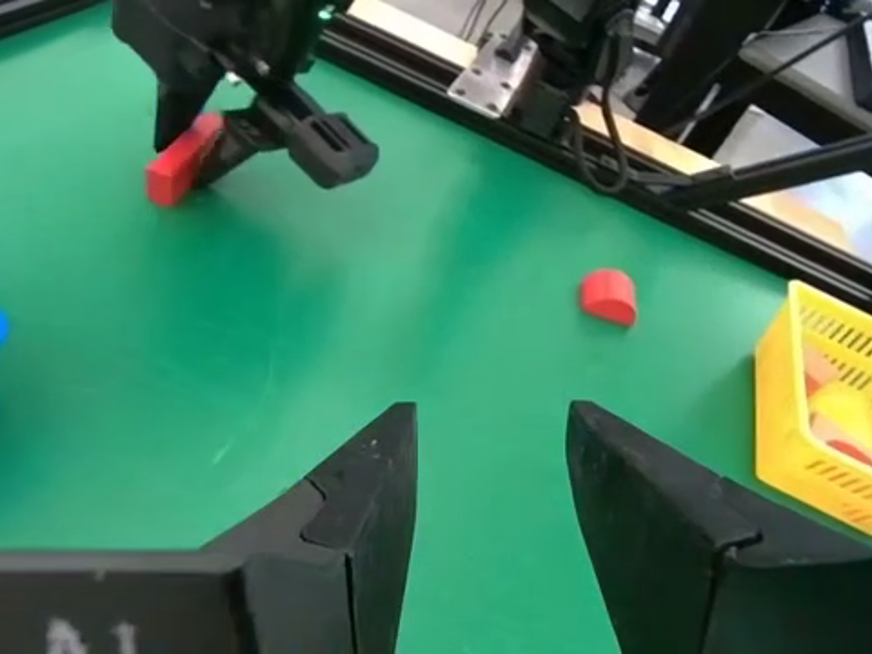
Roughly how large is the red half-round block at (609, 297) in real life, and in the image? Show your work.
Actual size ≈ 3.5 cm
Edges: (582, 297), (634, 297)
Apparent size = 634 - 582 = 52 px
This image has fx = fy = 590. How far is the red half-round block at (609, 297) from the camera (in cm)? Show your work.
Depth = focal length × actual size / apparent size = 590 × 3.5 / 52 = 39.7 cm
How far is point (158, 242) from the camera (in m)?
0.330
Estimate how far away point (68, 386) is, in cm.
26.2
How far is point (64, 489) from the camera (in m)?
0.234
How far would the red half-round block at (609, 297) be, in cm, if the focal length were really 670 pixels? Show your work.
Depth = focal length × actual size / apparent size = 670 × 3.5 / 52 = 45.1 cm
